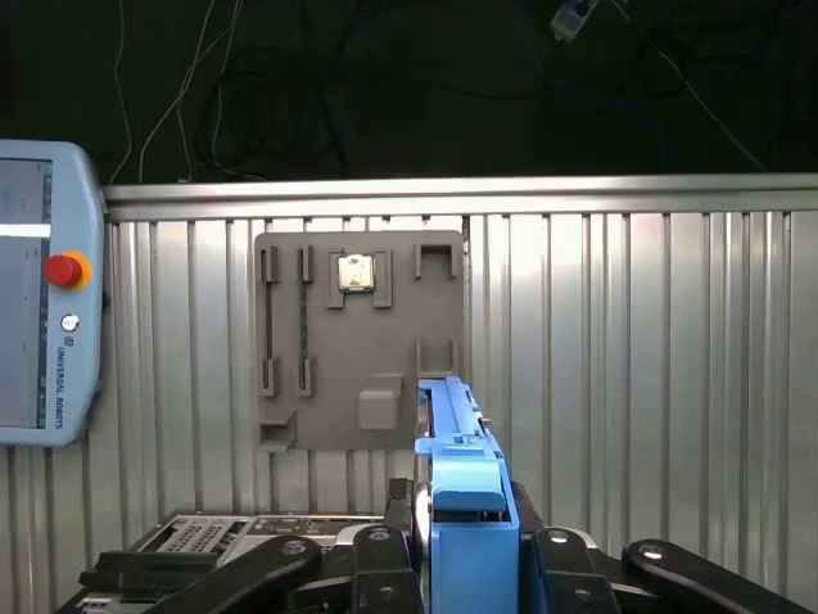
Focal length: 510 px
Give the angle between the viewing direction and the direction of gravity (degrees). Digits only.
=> 2
